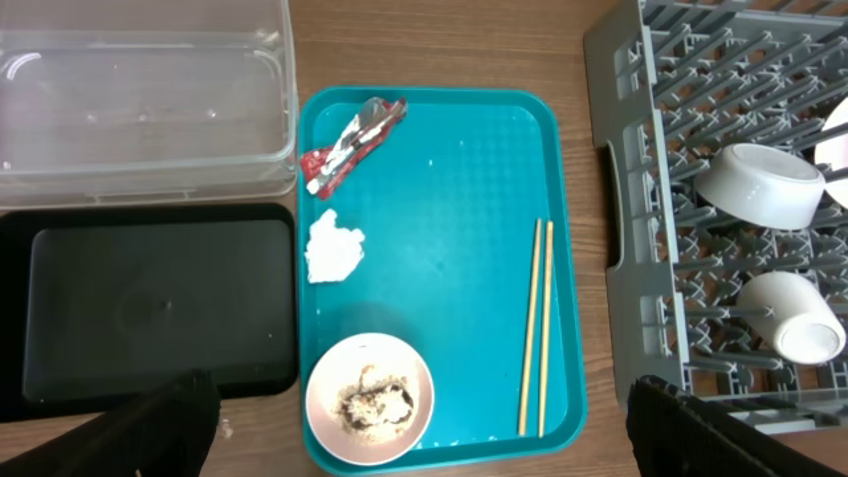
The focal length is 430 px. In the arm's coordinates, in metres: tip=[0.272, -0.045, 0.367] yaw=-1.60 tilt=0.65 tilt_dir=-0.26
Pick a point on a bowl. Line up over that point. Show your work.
Bowl: pixel (375, 350)
Going straight down, the gripper lands at: (363, 333)
Offset right in the picture ~ 0.014 m
Offset up in the picture ~ -0.018 m
Picture right, in the arm's axes = (cos(yaw), sin(yaw)) = (cos(-1.60), sin(-1.60)) = (-0.029, -1.000)
Picture up, in the arm's axes = (-sin(yaw), cos(yaw)) = (1.000, -0.029)
Move = offset right * picture right + offset up * picture up = 0.014 * (-0.029, -1.000) + (-0.018) * (1.000, -0.029) = (-0.018, -0.013) m
Goal = tip + move = (0.272, -0.045) + (-0.018, -0.013) = (0.254, -0.058) m
Length of the move = sqrt((-0.018)**2 + (-0.013)**2) = 0.022 m
Lined up before the move (within 0.02 m)? 0.022 >= 0.02, so no
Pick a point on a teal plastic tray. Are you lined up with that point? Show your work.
Teal plastic tray: pixel (445, 196)
Going straight down, the gripper lands at: (363, 333)
Offset right in the picture ~ 0.090 m
Offset up in the picture ~ 0.154 m
Picture right, in the arm's axes = (cos(yaw), sin(yaw)) = (cos(-1.60), sin(-1.60)) = (-0.029, -1.000)
Picture up, in the arm's axes = (-sin(yaw), cos(yaw)) = (1.000, -0.029)
Move = offset right * picture right + offset up * picture up = 0.090 * (-0.029, -1.000) + 0.154 * (1.000, -0.029) = (0.151, -0.094) m
Goal = tip + move = (0.272, -0.045) + (0.151, -0.094) = (0.423, -0.139) m
Length of the move = sqrt(0.151**2 + (-0.094)**2) = 0.178 m
Lined up (within 0.02 m)? 0.178 >= 0.02, so no
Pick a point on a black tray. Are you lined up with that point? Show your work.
Black tray: pixel (149, 290)
Going straight down, the gripper lands at: (363, 333)
Offset right in the picture ~ -0.215 m
Offset up in the picture ~ 0.038 m
Picture right, in the arm's axes = (cos(yaw), sin(yaw)) = (cos(-1.60), sin(-1.60)) = (-0.029, -1.000)
Picture up, in the arm's axes = (-sin(yaw), cos(yaw)) = (1.000, -0.029)
Move = offset right * picture right + offset up * picture up = -0.215 * (-0.029, -1.000) + 0.038 * (1.000, -0.029) = (0.044, 0.214) m
Goal = tip + move = (0.272, -0.045) + (0.044, 0.214) = (0.316, 0.169) m
Length of the move = sqrt(0.044**2 + 0.214**2) = 0.218 m
Lined up (within 0.02 m)? 0.218 >= 0.02, so no
